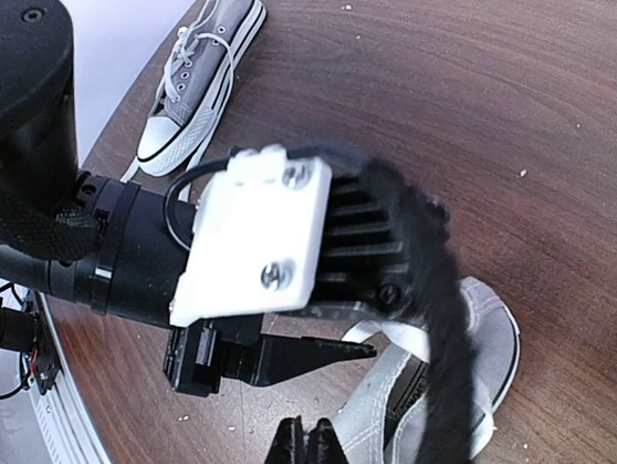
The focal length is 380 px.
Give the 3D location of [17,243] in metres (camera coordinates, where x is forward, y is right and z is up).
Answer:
(0.092, -0.090, -0.003)

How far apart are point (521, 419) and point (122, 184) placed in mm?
229

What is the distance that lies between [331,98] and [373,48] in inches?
2.41

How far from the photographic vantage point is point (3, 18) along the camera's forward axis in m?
0.062

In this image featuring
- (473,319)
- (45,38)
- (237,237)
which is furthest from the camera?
(473,319)

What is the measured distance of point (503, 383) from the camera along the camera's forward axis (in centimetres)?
15.8

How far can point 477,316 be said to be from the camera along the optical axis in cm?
14.6

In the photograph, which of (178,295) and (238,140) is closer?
(178,295)

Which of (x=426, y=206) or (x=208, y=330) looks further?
(x=208, y=330)

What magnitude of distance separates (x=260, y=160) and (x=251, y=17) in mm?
371

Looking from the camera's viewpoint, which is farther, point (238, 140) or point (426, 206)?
point (238, 140)

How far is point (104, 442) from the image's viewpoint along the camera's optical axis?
316mm

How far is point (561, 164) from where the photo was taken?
0.638 feet

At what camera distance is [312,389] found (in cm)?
23.2

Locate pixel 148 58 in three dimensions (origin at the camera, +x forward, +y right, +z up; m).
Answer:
(0.570, -0.279, 0.305)

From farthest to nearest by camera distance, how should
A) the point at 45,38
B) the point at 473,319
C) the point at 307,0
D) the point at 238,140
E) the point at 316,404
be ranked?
the point at 307,0
the point at 238,140
the point at 316,404
the point at 473,319
the point at 45,38

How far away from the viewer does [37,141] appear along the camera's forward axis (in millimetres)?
73

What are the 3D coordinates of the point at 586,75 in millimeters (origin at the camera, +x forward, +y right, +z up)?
(197, 196, 109)

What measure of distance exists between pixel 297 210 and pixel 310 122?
23.6 centimetres

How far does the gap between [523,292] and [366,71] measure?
0.215 meters

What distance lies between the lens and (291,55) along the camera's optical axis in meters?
0.355

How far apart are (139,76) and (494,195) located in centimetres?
56.4

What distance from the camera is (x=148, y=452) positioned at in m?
0.283
